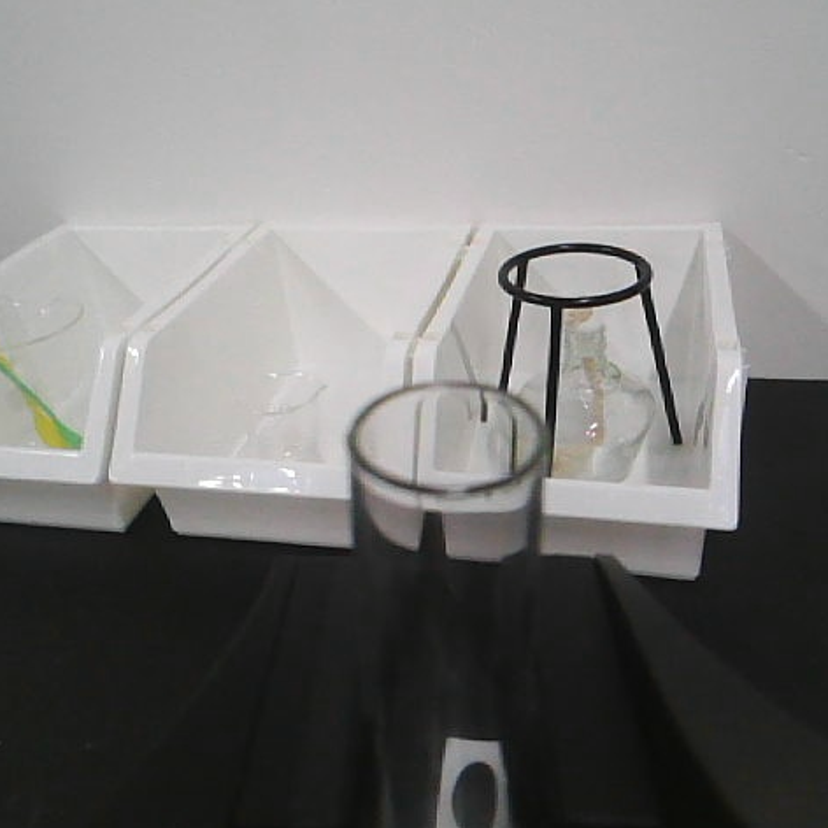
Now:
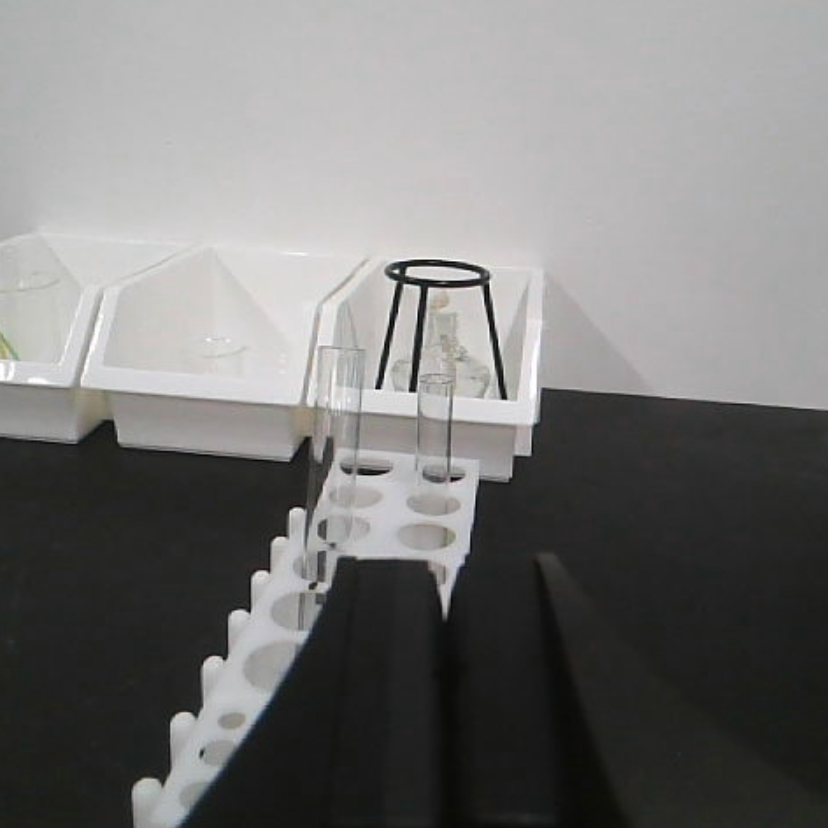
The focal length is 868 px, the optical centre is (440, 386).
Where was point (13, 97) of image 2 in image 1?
[7, 59]
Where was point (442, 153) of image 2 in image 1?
[569, 75]
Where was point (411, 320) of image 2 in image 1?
[540, 334]
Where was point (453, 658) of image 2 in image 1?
on the gripper
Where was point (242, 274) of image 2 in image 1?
[317, 261]
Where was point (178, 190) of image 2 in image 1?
[224, 159]
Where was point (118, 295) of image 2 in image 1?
[145, 348]
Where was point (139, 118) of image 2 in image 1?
[162, 69]
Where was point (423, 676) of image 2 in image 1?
on the gripper
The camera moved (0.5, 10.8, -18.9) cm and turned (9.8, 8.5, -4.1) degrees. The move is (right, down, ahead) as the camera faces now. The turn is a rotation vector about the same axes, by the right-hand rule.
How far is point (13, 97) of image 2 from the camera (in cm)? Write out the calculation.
Match in image 1: (7, 59)
Lens distortion: small
Corrected for the turn = (7, 59) rotated by (-9.8, -8.5, 4.1) degrees = (-118, 164)
Parallax in x = -118 - 13 = -131 px
Pixels from centre = -118 - 440 = -558 px
Depth = (focal length · move right - pixels from centre · move ahead) / parallax = (868 · 0.5 - (-558) · (-18.9)) / (-131) = (434 - 10546.2) / (-131) = -10112.2 / (-131) = 77.2 cm
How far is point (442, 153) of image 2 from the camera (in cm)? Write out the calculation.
Match in image 1: (569, 75)
Lens distortion: small
Corrected for the turn = (569, 75) rotated by (-9.8, -8.5, 4.1) degrees = (452, 242)
Parallax in y = 242 - 153 = 89 px
Pixels from centre = 242 - 386 = -144 px
Depth = (focal length · move down - pixels from centre · move ahead) / parallax = (868 · 10.8 - (-144) · (-18.9)) / 89 = (9374.4 - 2721.6) / 89 = 6652.8 / 89 = 74.8 cm
